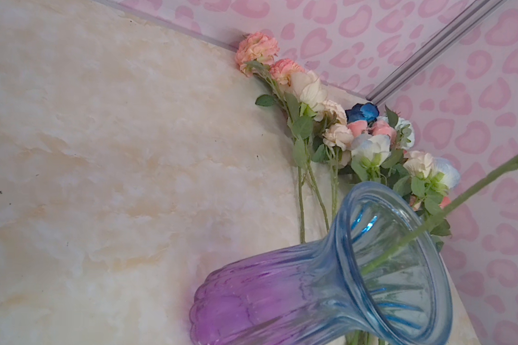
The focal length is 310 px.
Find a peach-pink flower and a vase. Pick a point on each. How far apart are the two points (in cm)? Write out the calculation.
Peach-pink flower: pixel (258, 47), depth ≈ 51.6 cm
Vase: pixel (292, 298), depth ≈ 22.3 cm
Difference in the image plane ≈ 29.5 cm
Depth difference = 51.6 − 22.3 = 29.3 cm
Straight-line distance = √(difference in the image plane² + depth difference²) = √(29.5² + 29.3²) = 41.6 cm
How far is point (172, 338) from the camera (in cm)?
30.2
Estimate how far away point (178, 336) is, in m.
0.306
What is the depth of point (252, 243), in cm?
40.7
